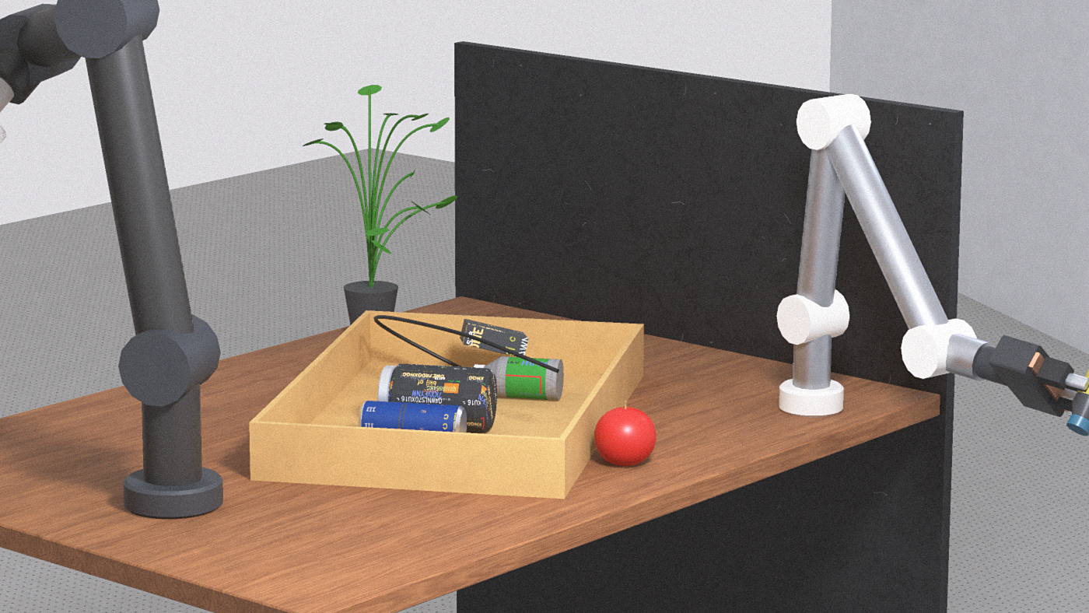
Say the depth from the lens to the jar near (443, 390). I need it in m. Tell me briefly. Looks like 4.25m.
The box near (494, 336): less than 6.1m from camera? yes
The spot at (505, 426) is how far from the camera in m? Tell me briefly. I'd estimate 4.31m.
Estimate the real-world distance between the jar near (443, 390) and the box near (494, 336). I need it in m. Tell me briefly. Roughly 0.22m.
